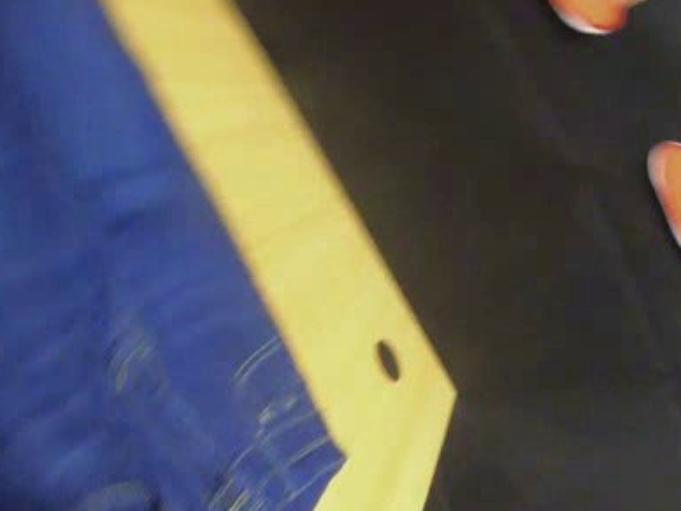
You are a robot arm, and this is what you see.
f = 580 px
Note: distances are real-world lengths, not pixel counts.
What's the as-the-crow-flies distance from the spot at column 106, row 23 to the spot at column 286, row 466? 0.381 m
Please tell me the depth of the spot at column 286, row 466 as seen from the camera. 0.309 m
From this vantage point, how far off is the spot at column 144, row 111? 0.371 m
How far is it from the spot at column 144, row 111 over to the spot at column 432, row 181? 0.318 m
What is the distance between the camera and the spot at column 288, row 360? 0.373 m
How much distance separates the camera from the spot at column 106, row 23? 0.374 m
